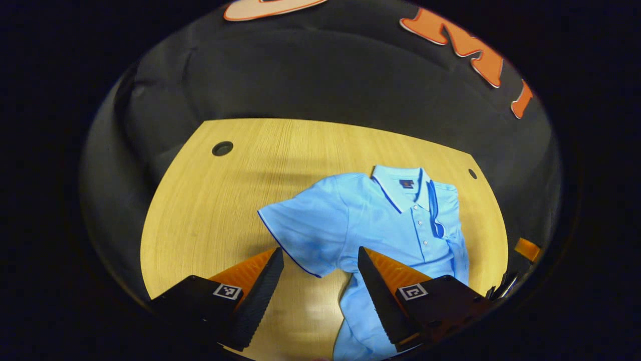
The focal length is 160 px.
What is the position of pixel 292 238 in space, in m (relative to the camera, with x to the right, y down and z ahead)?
(-0.043, 0.097, 0.235)

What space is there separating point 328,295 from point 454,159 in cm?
62.8

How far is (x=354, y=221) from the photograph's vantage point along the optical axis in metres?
0.27

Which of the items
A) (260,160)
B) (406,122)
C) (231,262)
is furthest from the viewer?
(406,122)

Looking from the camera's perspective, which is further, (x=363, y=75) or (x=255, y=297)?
(x=363, y=75)

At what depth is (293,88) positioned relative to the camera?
0.33 m

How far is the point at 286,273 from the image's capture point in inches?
7.90

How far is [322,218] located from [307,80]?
0.35 meters

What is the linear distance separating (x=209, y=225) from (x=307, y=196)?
19.1 cm

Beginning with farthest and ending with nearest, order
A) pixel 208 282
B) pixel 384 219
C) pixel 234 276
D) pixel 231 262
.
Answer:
1. pixel 384 219
2. pixel 231 262
3. pixel 234 276
4. pixel 208 282

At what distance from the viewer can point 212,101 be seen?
33.8cm

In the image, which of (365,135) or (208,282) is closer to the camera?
(208,282)

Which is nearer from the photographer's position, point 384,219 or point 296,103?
point 384,219

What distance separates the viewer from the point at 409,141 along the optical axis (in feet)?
1.47

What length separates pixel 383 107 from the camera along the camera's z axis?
37.0cm

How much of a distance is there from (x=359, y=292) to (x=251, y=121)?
1.754 ft

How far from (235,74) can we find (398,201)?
511 millimetres

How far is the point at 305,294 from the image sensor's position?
0.595 ft

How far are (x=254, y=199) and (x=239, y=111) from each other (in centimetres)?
32.5

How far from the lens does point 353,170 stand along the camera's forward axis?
0.35 metres

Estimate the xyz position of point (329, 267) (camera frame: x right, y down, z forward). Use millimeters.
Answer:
(15, 144, 212)

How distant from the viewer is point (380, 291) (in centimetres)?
7.8

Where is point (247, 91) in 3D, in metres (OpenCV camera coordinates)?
(-0.191, -0.280, 0.323)
